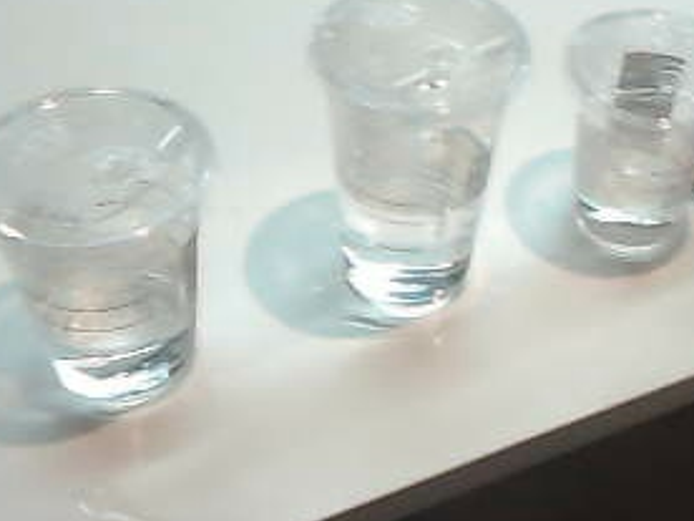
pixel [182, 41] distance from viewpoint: 0.73 m
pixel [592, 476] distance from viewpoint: 1.35 m
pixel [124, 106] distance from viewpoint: 0.49 m
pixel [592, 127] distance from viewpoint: 0.54 m
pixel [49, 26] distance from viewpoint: 0.74 m
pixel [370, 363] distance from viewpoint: 0.56 m
